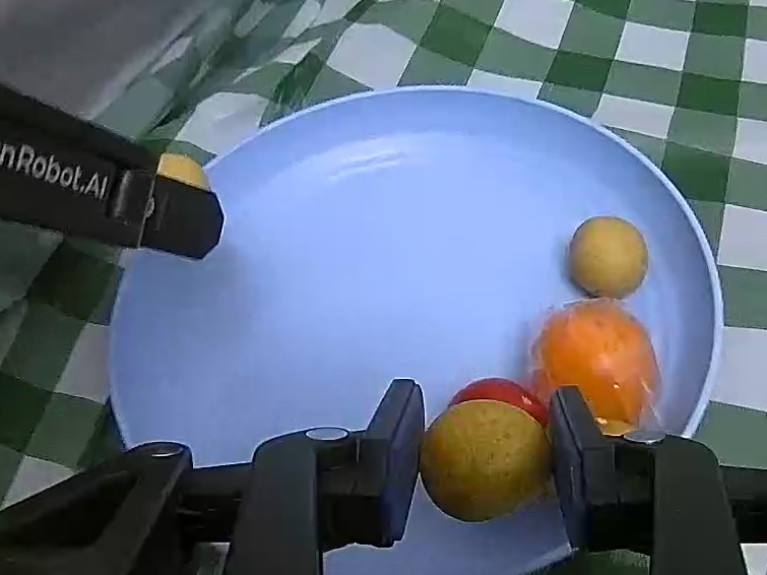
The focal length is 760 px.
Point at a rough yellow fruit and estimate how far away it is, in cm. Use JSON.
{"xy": [485, 453], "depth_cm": 12.7}
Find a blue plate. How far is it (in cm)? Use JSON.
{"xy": [394, 237], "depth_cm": 27.9}
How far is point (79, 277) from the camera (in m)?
0.272
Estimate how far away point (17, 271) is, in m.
0.253
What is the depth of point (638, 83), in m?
0.343
